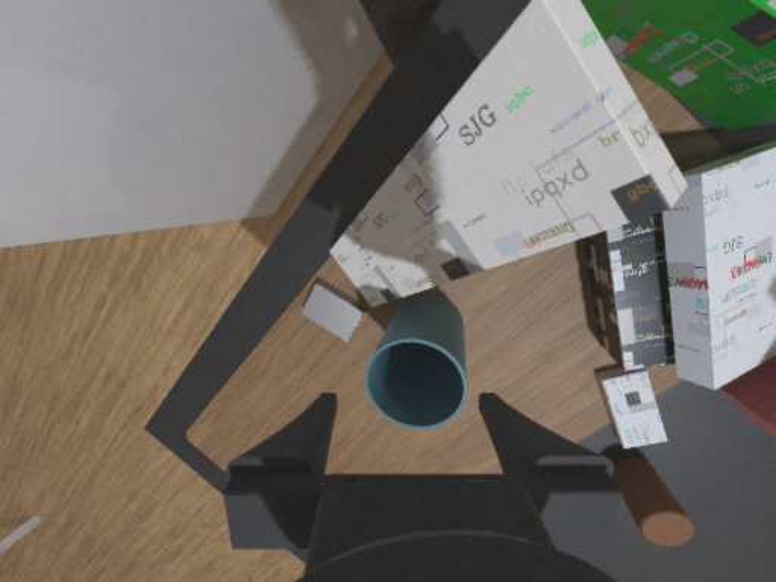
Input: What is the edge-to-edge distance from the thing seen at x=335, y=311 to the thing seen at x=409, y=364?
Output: 26 mm
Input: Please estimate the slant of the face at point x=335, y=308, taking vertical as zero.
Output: 89°
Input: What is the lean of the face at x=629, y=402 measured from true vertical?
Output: 90°
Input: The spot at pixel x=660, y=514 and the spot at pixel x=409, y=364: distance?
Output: 219 mm
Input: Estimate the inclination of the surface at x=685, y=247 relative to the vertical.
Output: 29°
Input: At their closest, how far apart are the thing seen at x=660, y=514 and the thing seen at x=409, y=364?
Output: 182 mm
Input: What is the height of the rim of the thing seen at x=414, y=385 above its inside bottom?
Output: 93 mm
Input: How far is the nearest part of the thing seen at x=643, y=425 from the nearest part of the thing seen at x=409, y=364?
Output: 116 mm
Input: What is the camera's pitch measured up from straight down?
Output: 21°
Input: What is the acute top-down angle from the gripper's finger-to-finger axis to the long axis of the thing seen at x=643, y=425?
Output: 65°
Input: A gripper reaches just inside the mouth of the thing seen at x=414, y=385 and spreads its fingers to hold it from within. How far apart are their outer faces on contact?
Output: 62 mm
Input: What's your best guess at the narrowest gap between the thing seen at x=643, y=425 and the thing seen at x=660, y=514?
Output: 23 mm
